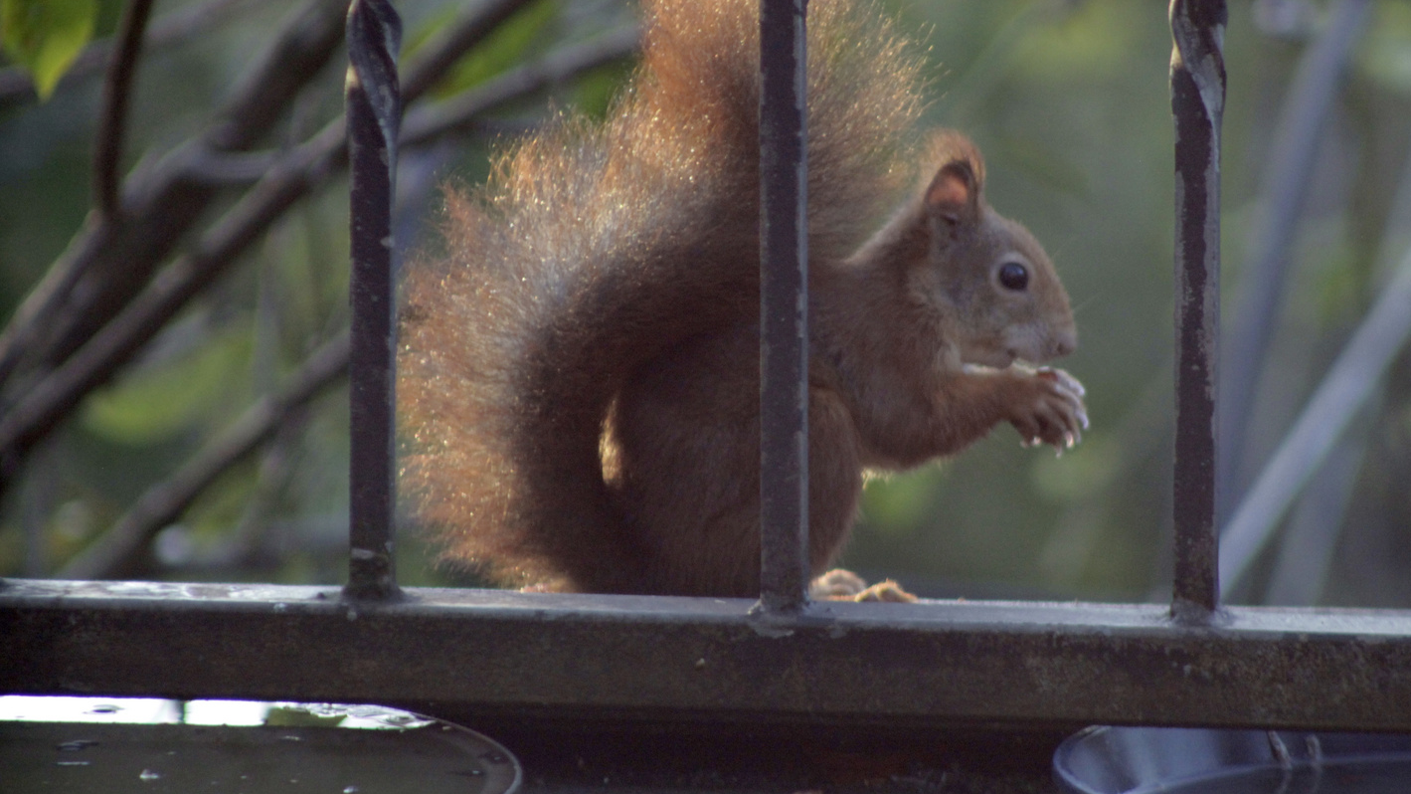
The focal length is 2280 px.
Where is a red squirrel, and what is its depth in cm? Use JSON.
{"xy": [669, 301], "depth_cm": 68.8}
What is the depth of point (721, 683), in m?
0.562
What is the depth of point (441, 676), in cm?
56.3
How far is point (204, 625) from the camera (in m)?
0.565
